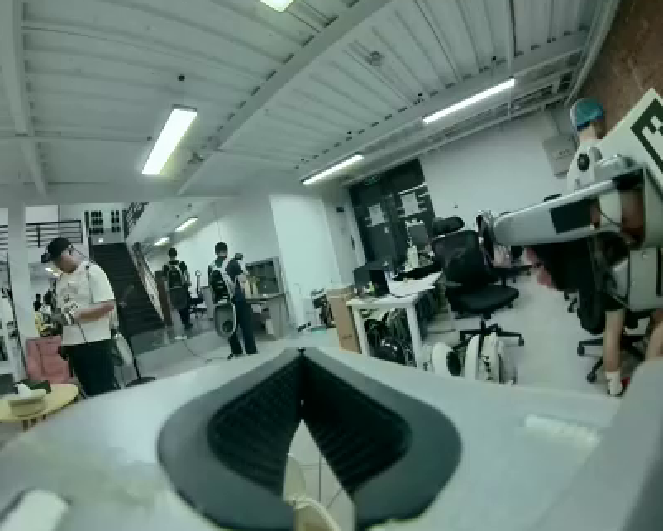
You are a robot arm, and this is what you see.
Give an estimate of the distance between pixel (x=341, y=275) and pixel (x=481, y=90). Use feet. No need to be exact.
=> 12 ft.
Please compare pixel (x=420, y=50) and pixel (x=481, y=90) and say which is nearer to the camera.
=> Pixel (x=420, y=50).
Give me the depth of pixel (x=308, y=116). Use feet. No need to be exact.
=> 9 ft.
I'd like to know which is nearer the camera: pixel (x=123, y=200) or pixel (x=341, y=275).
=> Pixel (x=123, y=200).
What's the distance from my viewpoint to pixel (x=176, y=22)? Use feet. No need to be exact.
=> 3 ft.
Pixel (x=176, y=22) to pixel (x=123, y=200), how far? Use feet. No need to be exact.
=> 9 ft.
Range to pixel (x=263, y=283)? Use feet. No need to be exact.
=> 13 ft.
